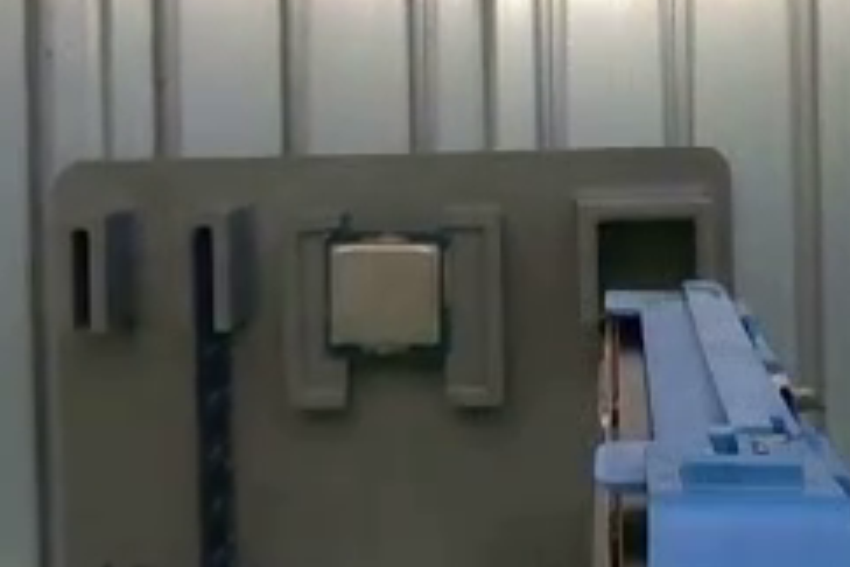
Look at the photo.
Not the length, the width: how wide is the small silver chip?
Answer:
About 1.3 in.
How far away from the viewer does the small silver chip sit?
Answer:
About 16.3 in.
